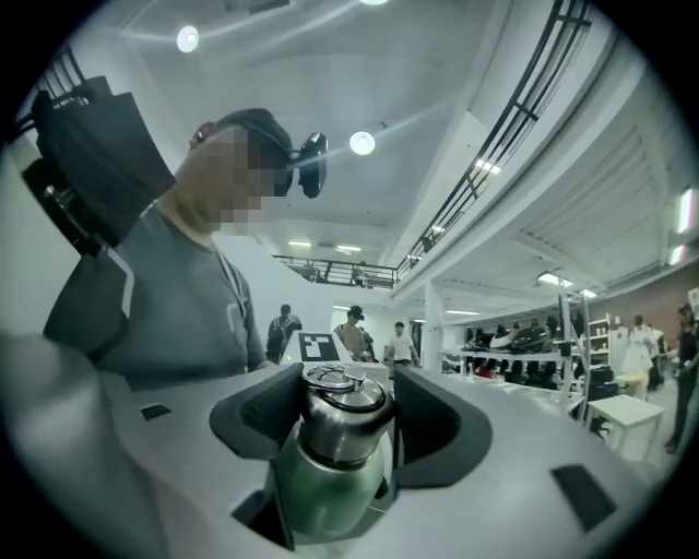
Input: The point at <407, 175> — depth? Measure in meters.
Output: 3.519 meters.
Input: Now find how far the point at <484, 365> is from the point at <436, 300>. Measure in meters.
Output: 1.341 meters.
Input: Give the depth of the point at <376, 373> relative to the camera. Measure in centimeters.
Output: 142.7 centimeters.
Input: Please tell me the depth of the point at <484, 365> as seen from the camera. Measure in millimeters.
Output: 1969 millimeters.
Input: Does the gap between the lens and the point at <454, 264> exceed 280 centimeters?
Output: No.
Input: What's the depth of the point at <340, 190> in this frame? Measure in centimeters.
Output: 445.1 centimeters.
